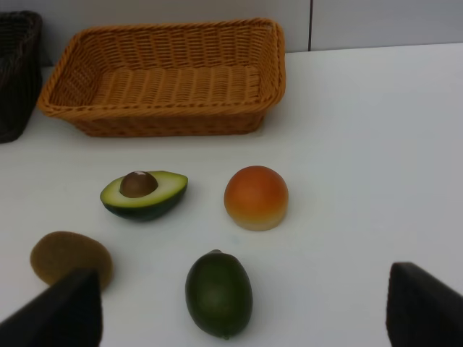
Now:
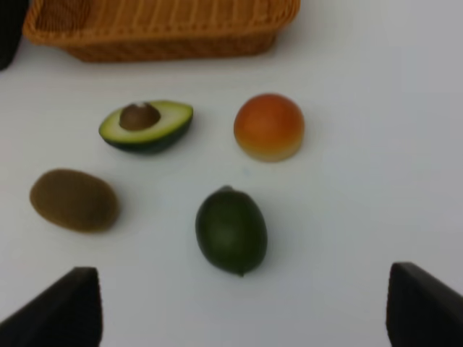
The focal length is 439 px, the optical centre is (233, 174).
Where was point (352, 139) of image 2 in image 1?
[333, 210]
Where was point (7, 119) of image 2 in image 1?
[13, 185]
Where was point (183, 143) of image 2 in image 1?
[177, 210]
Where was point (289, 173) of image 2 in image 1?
[275, 240]
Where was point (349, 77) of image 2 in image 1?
[329, 155]
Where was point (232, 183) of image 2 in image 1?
[221, 248]
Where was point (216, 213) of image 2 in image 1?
[206, 275]
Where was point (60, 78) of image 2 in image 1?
[66, 149]
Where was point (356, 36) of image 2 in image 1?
[336, 119]
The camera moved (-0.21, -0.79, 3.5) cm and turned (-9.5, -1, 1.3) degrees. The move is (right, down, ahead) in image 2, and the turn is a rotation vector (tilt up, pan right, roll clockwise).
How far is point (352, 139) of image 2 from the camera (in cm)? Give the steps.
Same point in image 1: (333, 210)
Lens distortion: small
Corrected for the turn = (333, 210) rotated by (9.5, 1, -1.3) degrees = (341, 135)
Parallax in x = 341 - 352 = -11 px
Pixels from centre = 341 - 233 = 108 px
Depth = (focal length · move right - pixels from centre · move ahead) / parallax = (439 · (-0.21) - 108 · 3.5) / (-11) = (-92.19 - 378) / (-11) = -470.19 / (-11) = 42.7 cm
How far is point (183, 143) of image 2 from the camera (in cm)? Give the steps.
Same point in image 1: (177, 210)
Lens distortion: small
Corrected for the turn = (177, 210) rotated by (9.5, 1, -1.3) degrees = (185, 138)
Parallax in y = 138 - 143 = -5 px, too small to triangulate
Depth ≈ 44.3 cm
